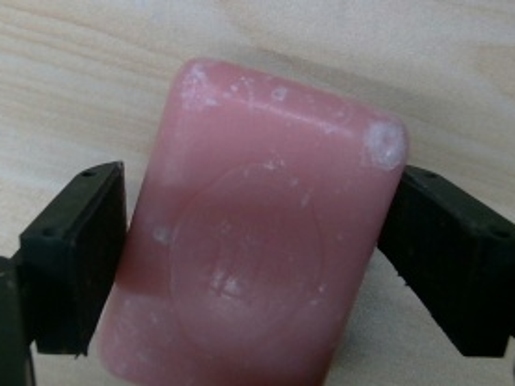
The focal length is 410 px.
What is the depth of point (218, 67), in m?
0.073
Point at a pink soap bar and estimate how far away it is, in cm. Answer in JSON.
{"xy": [276, 166], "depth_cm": 7.2}
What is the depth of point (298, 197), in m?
0.072
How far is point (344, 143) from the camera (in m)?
0.070
